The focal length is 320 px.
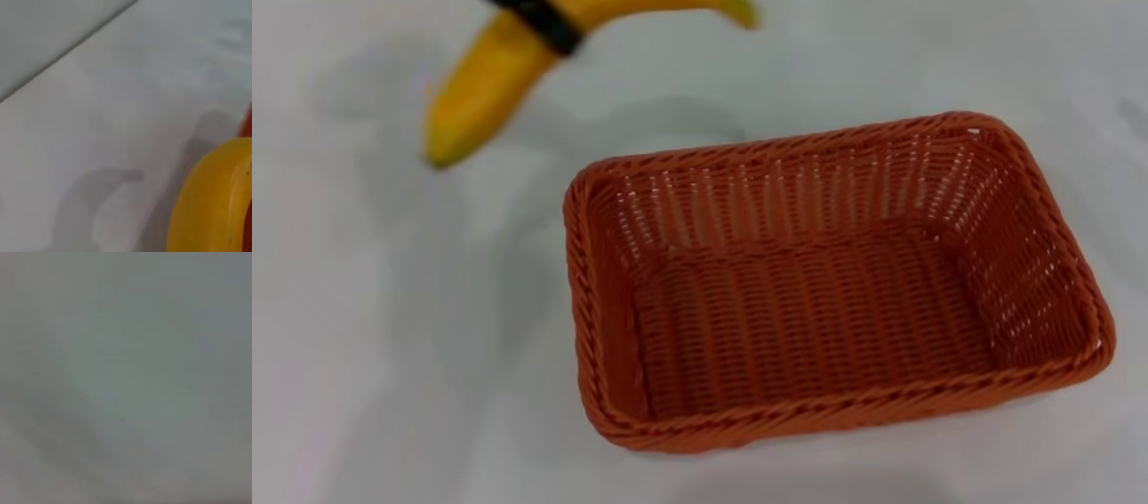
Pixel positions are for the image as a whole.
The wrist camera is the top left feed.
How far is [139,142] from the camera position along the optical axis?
18.04 inches

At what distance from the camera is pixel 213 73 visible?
550 mm

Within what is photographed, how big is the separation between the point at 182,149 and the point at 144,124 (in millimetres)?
68

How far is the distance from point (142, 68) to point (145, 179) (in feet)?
0.659

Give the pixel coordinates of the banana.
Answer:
(215, 199)

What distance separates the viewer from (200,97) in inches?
20.36

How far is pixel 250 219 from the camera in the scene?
1.333ft

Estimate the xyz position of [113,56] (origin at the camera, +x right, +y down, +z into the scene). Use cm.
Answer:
(-2.2, -11.9, 54.9)

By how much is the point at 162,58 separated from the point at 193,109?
4.46 inches

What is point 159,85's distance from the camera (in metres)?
0.521

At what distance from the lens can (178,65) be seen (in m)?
0.550

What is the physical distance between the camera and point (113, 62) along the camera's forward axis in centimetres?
54.1

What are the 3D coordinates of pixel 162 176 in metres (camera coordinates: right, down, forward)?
(0.050, 0.068, 0.435)

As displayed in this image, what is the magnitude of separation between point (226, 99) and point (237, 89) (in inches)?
1.30

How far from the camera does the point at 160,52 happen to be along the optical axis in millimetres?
564
